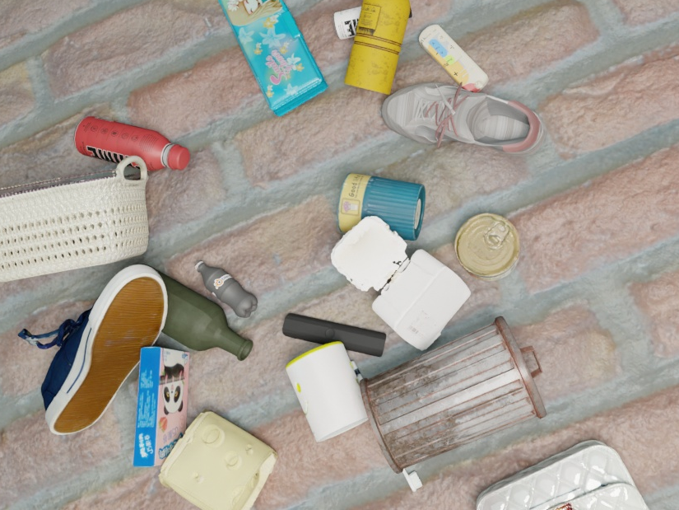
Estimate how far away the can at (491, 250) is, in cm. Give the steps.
Endpoints: (487, 212), (487, 280)
Real size ≈ 9.0 cm
Size in the image = 280 - 212 = 68 px
Focal length ≈ 760 px
Distance = focal length * real size / size in the image = 760 * 9.0 / 68 = 100.6 cm
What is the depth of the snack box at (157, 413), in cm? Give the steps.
Endpoints: (165, 348), (159, 466)
Real size ≈ 16.0 cm
Size in the image = sqrt((165 - 159)^2 + (466 - 348)^2) = 118 px
Distance = focal length * real size / size in the image = 760 * 16.0 / 118 = 103.1 cm
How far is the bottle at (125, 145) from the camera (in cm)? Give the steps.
Endpoints: (75, 132), (190, 158)
Real size ≈ 18.0 cm
Size in the image = sqrt((190 - 75)^2 + (158 - 132)^2) = 118 px
Distance = focal length * real size / size in the image = 760 * 18.0 / 118 = 115.9 cm
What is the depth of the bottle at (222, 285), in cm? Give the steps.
Endpoints: (196, 263), (253, 312)
Real size ≈ 10.7 cm
Size in the image = sqrt((253 - 196)^2 + (312 - 263)^2) = 75 px
Distance = focal length * real size / size in the image = 760 * 10.7 / 75 = 108.4 cm
